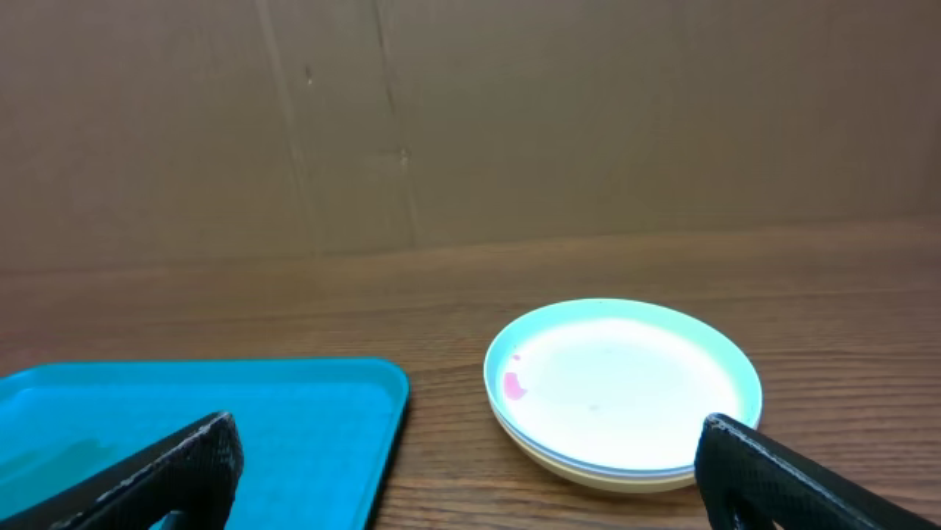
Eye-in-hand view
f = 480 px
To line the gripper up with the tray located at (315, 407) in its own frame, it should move 12.2 cm left and 19.1 cm down.
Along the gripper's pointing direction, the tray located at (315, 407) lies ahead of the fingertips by 22.5 cm.
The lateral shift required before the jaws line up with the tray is 12.2 cm left.
